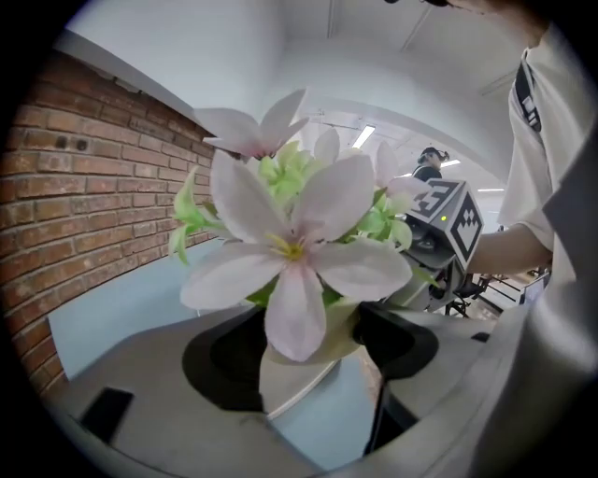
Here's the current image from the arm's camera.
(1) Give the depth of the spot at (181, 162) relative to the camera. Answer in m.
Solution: Depth: 0.510 m.
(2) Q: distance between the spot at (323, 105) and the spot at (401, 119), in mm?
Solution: Best guess: 786 mm.
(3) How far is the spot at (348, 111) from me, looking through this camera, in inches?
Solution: 43.9 in from the camera.
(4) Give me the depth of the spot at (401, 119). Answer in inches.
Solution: I'd estimate 39.3 in.
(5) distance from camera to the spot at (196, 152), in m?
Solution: Close to 0.585 m.
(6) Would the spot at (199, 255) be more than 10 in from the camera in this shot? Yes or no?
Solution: Yes.
